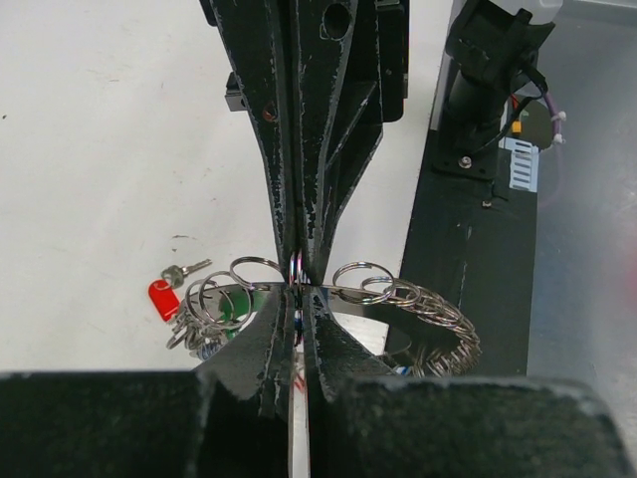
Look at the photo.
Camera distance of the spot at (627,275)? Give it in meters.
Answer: 0.441 m.
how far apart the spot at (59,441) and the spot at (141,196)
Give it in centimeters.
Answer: 49.0 cm.
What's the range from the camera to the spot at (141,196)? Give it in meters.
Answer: 0.481 m.
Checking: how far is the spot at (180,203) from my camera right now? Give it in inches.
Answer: 18.8 in.
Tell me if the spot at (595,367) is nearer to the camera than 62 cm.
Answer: Yep.
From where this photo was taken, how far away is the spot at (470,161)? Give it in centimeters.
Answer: 49.5 cm.
